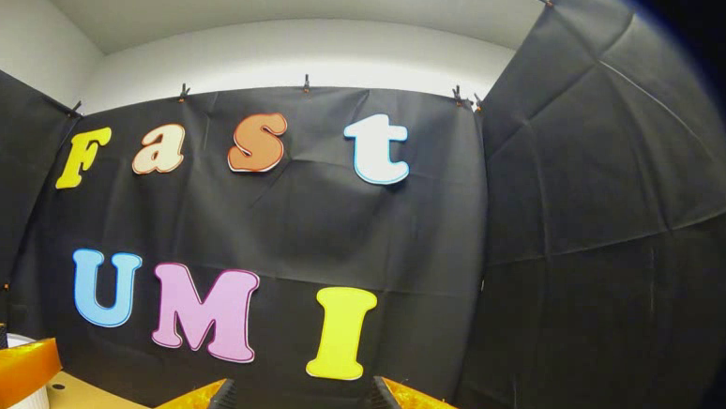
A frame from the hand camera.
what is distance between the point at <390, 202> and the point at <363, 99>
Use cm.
53.9 cm
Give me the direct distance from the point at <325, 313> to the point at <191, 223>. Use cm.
58.8 cm
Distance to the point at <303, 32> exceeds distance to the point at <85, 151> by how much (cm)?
46.4 cm
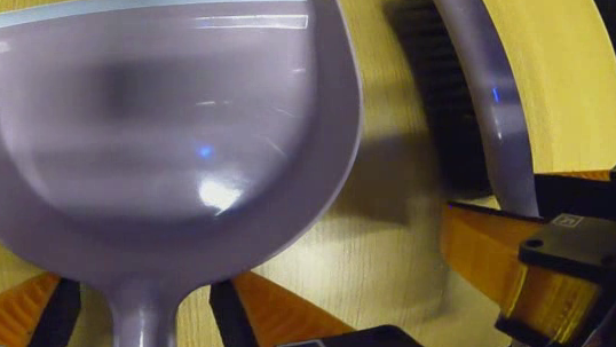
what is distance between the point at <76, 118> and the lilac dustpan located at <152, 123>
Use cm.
3.4 cm
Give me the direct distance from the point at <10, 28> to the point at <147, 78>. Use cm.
7.1 cm
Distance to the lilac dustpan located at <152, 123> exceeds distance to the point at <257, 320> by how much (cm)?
3.4 cm
